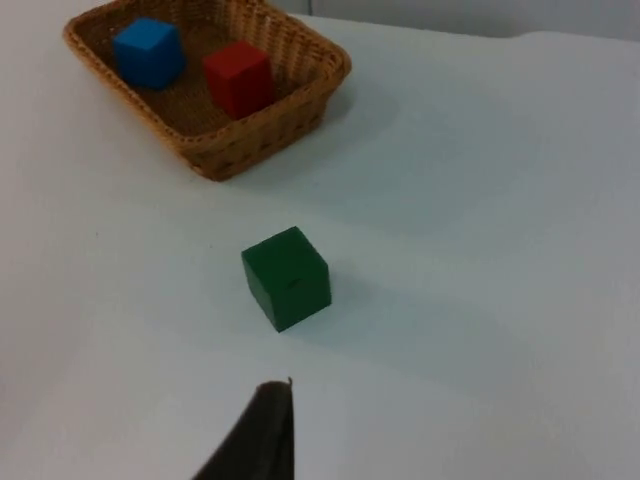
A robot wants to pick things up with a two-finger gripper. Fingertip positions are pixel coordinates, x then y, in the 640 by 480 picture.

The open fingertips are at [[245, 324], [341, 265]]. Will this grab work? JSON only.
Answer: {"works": true}

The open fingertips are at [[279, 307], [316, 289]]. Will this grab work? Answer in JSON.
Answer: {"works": false, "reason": "too_narrow"}

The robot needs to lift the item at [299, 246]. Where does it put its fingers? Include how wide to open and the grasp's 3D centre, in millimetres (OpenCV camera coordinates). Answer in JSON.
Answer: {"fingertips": [[252, 319], [334, 267]], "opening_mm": 76, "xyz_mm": [-18, 27, 461]}

